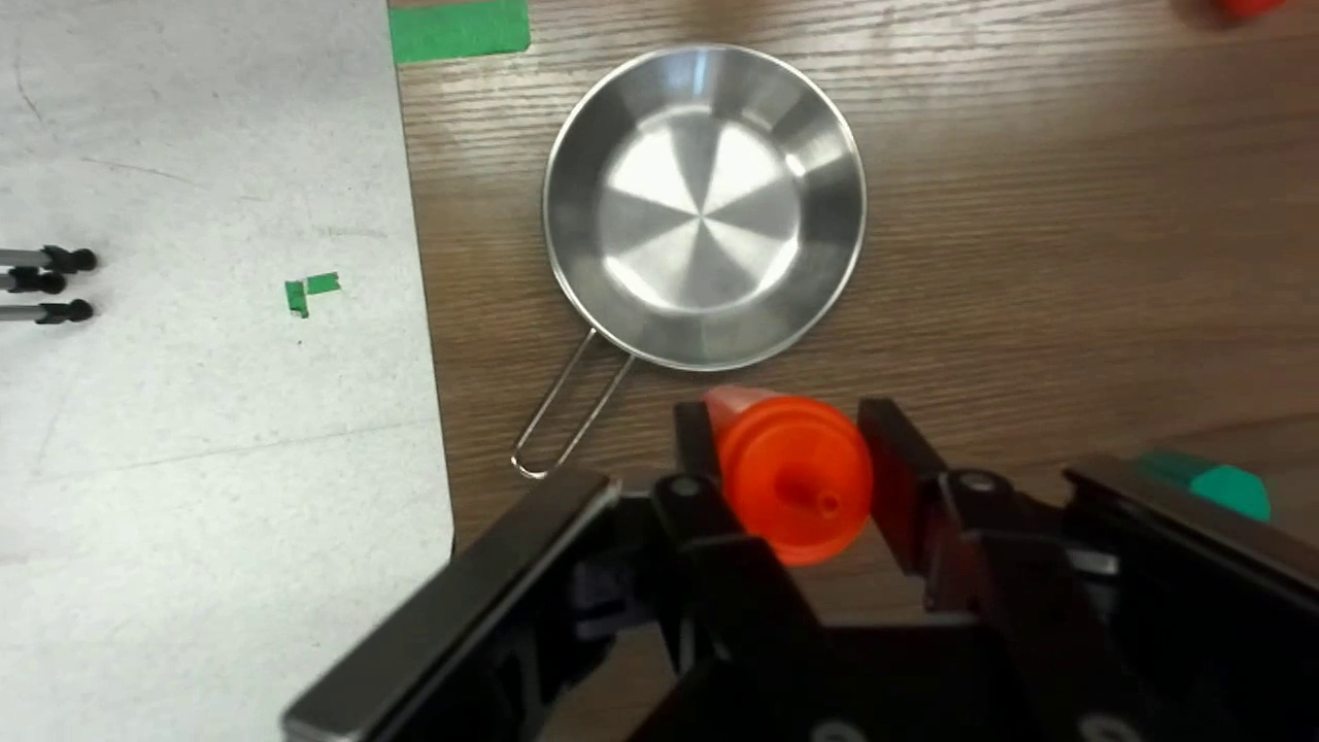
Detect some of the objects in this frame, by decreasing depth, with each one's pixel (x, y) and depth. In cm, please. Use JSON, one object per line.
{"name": "green tape", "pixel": [316, 284], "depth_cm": 99.8}
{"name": "black-tipped metal rod", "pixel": [78, 310], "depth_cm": 95.8}
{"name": "black-tipped metal rod", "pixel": [54, 258], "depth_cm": 92.1}
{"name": "metal bowl with handle", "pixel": [705, 206], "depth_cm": 34.2}
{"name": "red object", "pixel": [798, 473], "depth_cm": 15.8}

